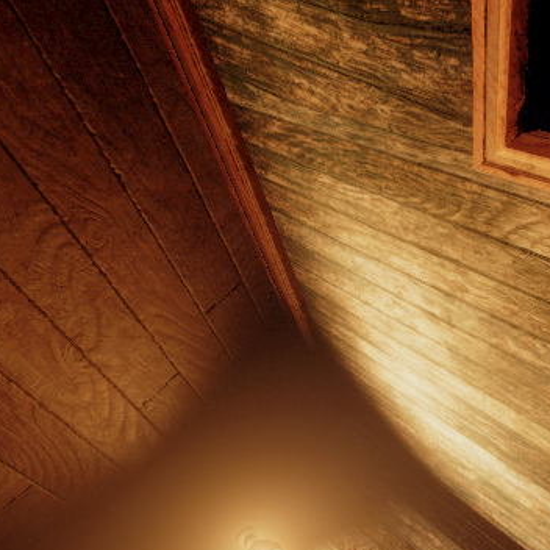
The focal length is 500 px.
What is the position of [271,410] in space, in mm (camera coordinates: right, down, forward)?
(-17, 1104, 3975)

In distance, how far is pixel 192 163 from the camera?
2.77 meters

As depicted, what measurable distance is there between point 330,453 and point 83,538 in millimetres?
1948

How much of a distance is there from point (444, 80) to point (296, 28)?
0.63 meters

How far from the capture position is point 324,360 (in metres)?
3.83

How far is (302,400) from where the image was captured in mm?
4203

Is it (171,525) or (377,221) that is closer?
(377,221)

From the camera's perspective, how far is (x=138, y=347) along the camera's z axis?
9.77ft

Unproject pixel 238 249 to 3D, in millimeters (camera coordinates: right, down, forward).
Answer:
(-204, -140, 3165)

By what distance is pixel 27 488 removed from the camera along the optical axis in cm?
286

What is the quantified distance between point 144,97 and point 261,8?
80cm

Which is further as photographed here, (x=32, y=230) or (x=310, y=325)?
(x=310, y=325)

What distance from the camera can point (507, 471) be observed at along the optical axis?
2.62 metres

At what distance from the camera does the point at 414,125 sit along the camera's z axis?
1657mm

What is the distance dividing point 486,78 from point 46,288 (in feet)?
6.96

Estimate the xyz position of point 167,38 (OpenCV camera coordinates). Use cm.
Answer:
(-45, -102, 243)

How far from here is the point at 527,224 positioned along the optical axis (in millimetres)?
1506

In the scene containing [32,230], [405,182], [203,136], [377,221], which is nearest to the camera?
[405,182]

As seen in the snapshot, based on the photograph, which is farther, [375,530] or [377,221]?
[375,530]

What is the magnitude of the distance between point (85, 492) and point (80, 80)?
2.32 metres

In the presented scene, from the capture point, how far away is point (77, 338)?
8.94 feet

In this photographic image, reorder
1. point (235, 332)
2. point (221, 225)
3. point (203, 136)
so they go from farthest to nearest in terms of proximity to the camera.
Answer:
point (235, 332) > point (221, 225) > point (203, 136)

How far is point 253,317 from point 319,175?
142 centimetres
